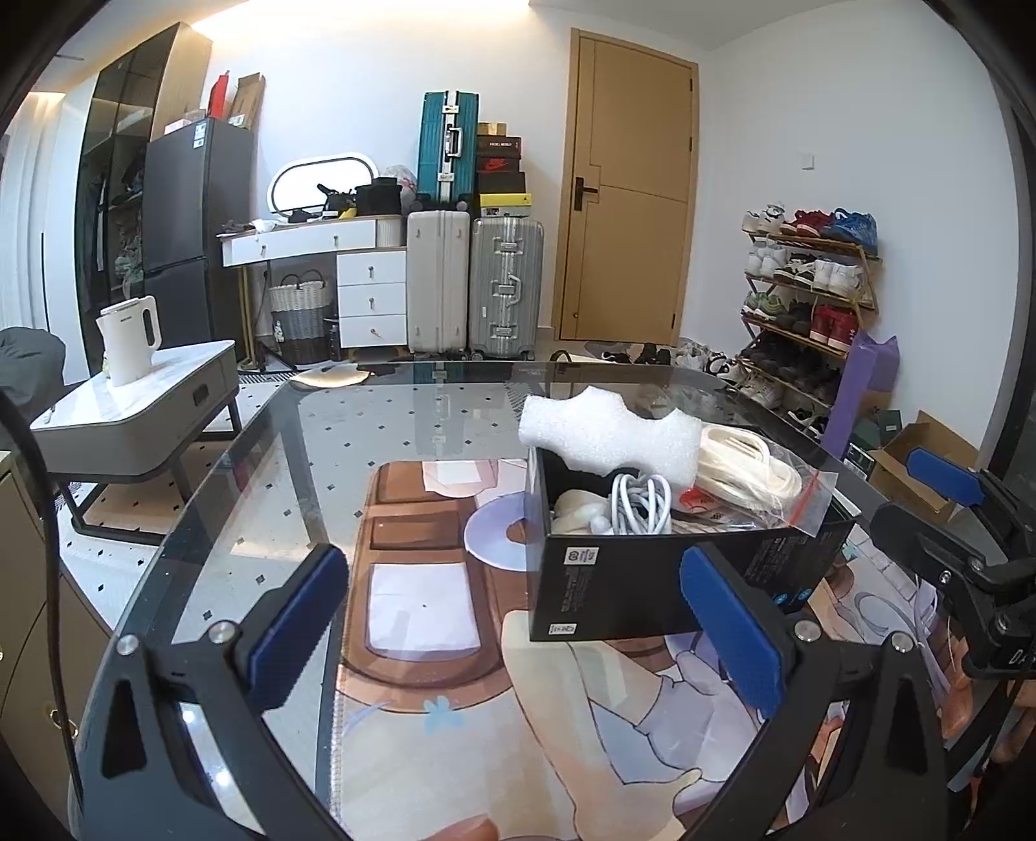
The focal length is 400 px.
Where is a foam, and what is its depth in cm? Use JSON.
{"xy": [591, 430], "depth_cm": 18.8}
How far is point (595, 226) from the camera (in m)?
2.183
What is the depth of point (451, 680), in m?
0.156
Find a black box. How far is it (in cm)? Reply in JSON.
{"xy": [491, 182], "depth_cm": 168.6}
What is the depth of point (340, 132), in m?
1.612
